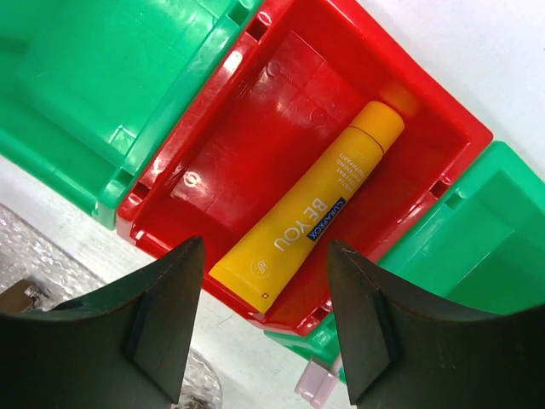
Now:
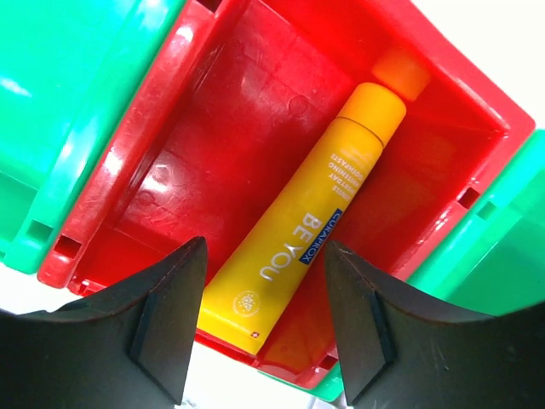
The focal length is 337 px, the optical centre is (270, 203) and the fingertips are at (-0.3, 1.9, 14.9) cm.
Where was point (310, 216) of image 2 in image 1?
[318, 200]
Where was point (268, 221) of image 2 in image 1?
[284, 203]
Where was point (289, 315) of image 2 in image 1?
[296, 283]
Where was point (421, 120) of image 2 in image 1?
[414, 134]
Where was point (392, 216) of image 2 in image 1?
[383, 206]
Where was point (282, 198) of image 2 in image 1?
[297, 186]
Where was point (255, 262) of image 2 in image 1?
[270, 235]
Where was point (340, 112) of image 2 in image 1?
[351, 122]
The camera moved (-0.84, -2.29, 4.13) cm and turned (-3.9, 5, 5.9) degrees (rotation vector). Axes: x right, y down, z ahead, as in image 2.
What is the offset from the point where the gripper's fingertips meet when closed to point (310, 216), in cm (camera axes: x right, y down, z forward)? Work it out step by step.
In image 1: (318, 200)
Lens distortion: small
Without the rotation = (318, 200) rotated by (3.9, -5, -5.9) degrees = (287, 174)
Parallax in y = 174 − 216 = -42 px
Pixels from centre = 174 − 203 = -29 px
Depth = (focal length × move down − pixels from centre × move ahead) ÷ parallax = (337 × (-2.29) − (-29) × 4.13) ÷ (-42) = (-771.73 − (-119.77)) ÷ (-42) = -651.96 ÷ (-42) = 15.5 cm
Right of the camera = (x − centre x) × depth ÷ focal length = (310 − 270) × 15.5 ÷ 337 = 1.8 cm
Down from the camera = (y − centre y) × depth ÷ focal length = (216 − 203) × 15.5 ÷ 337 = 0.6 cm
Offset = (right, down, depth) − fingertips = (1.8, 0.6, 15.5) − (-0.3, 1.9, 14.9) = (2.1, -1.3, 0.6) cm
Between the fingers? maybe
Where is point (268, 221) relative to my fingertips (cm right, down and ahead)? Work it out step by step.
In image 1: (284, 203)
Lens distortion: small
Without the rotation = (284, 203) rotated by (3.9, -5, -5.9) degrees = (253, 180)
Parallax in y = 180 − 221 = -41 px
Pixels from centre = 180 − 203 = -23 px
Depth = (focal length × move down − pixels from centre × move ahead) ÷ parallax = (337 × (-2.29) − (-23) × 4.13) ÷ (-41) = (-771.73 − (-94.99)) ÷ (-41) = -676.74 ÷ (-41) = 16.5 cm
Right of the camera = (x − centre x) × depth ÷ focal length = (268 − 270) × 16.5 ÷ 337 = -0.1 cm
Down from the camera = (y − centre y) × depth ÷ focal length = (221 − 203) × 16.5 ÷ 337 = 0.9 cm
Offset = (right, down, depth) − fingertips = (-0.1, 0.9, 16.5) − (-0.3, 1.9, 14.9) = (0.2, -1.0, 1.6) cm
Between the fingers? no
